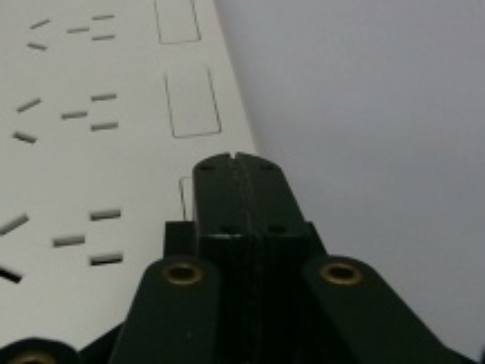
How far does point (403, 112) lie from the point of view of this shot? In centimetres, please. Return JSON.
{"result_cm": 17.9}
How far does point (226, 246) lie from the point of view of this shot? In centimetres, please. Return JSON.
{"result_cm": 7.8}
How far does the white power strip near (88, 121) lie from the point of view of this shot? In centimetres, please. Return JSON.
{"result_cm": 13.9}
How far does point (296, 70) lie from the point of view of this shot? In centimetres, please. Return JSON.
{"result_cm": 19.3}
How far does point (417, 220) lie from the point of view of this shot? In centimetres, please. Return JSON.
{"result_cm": 15.1}
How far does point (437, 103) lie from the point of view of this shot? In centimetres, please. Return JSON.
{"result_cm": 18.3}
